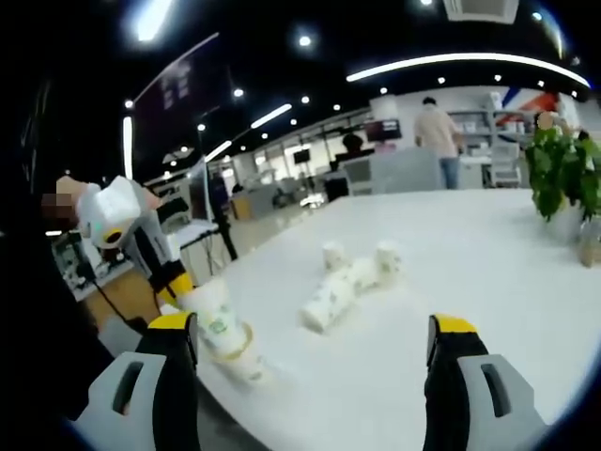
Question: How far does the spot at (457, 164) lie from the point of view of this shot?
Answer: 73.1 in

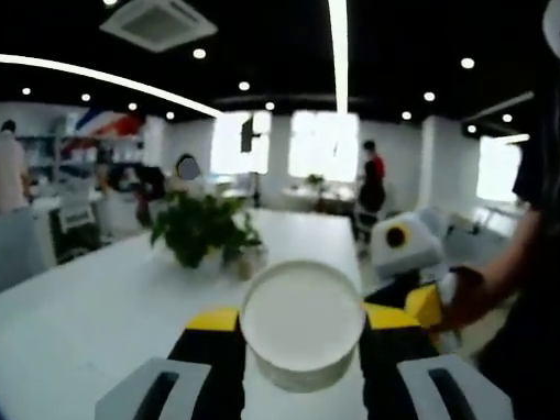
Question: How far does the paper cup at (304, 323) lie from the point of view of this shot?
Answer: 3.3 in

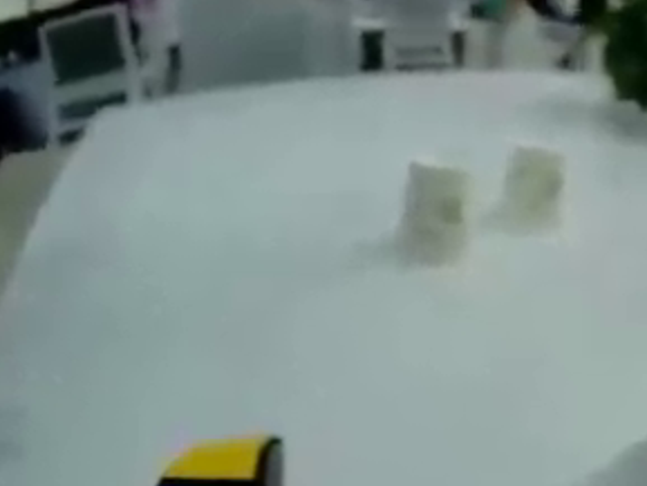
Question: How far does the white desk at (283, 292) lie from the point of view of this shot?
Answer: 15.0 in

